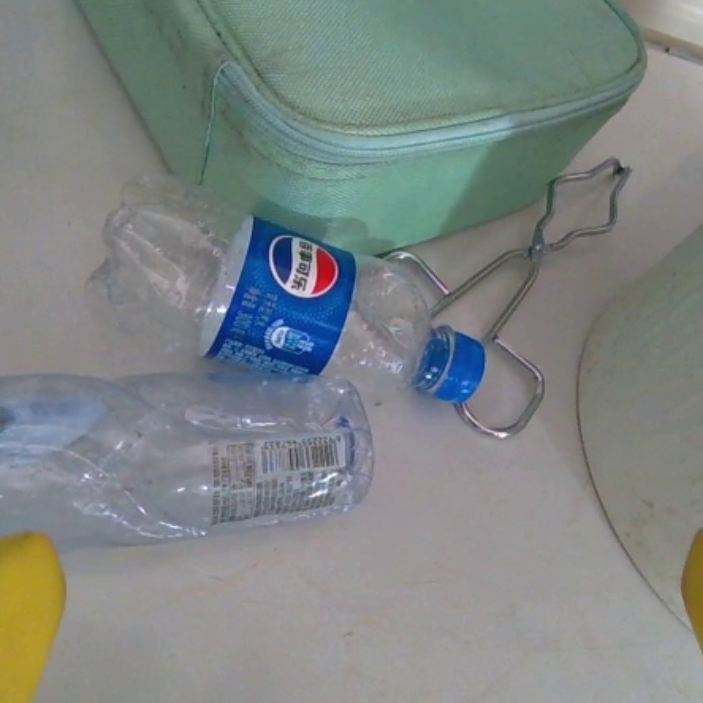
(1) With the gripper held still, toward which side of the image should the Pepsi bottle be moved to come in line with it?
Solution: right
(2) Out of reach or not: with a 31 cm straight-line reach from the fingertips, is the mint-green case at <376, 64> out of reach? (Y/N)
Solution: N
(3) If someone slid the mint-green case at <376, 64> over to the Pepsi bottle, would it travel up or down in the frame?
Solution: down
